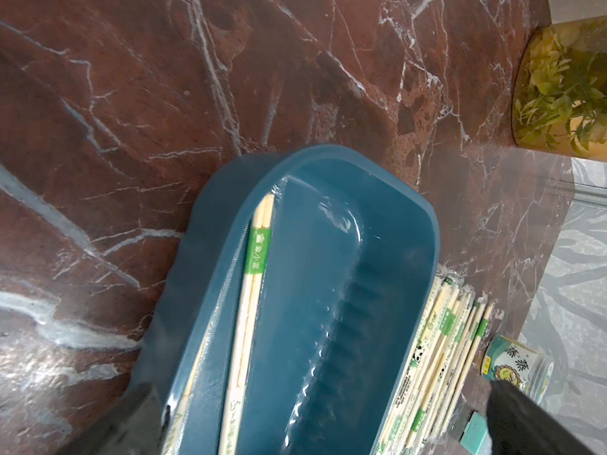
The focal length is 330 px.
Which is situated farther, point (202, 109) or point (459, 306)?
point (459, 306)

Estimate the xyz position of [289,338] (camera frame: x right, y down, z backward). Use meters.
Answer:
(-0.009, 0.075, -0.245)

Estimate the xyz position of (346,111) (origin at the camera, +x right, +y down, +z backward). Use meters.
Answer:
(0.030, -0.075, -0.223)

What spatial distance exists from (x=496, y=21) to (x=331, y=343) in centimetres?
33.4

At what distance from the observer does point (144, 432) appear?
0.305 feet

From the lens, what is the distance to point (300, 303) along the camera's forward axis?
0.792 ft

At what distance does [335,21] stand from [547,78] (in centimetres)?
30.6

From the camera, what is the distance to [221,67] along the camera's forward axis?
164 mm

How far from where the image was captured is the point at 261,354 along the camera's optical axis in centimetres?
23.1

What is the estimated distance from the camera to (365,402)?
250 millimetres

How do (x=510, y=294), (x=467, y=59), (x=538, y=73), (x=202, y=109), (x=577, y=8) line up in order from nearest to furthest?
1. (x=202, y=109)
2. (x=467, y=59)
3. (x=538, y=73)
4. (x=577, y=8)
5. (x=510, y=294)

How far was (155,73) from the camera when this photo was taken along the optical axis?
0.148m

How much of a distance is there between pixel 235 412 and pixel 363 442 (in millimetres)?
95

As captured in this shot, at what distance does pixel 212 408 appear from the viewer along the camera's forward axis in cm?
21.8

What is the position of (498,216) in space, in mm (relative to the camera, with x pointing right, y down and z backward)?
(275, -15, -446)

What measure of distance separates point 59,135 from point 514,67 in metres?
0.437

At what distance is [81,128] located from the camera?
0.137 meters

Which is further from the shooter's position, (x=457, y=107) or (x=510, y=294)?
(x=510, y=294)

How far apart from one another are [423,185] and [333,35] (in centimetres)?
16.3

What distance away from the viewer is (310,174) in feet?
0.682

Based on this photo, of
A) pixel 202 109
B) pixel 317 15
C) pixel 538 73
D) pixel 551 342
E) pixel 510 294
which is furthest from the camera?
pixel 551 342

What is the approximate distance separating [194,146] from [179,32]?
48 millimetres

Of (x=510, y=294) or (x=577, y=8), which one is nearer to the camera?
(x=577, y=8)
